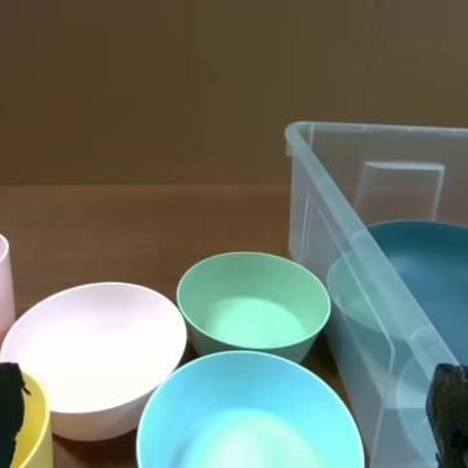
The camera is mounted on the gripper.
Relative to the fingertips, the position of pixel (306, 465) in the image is lower.
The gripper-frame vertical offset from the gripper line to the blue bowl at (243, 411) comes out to 15.5 cm down.
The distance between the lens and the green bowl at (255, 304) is 38.3 cm.
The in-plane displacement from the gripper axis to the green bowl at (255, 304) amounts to 2.4 cm right and 15.3 cm down.
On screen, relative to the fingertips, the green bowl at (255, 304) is higher.
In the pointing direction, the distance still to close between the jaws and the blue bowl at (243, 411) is 12.8 cm.
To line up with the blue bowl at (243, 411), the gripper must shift right.
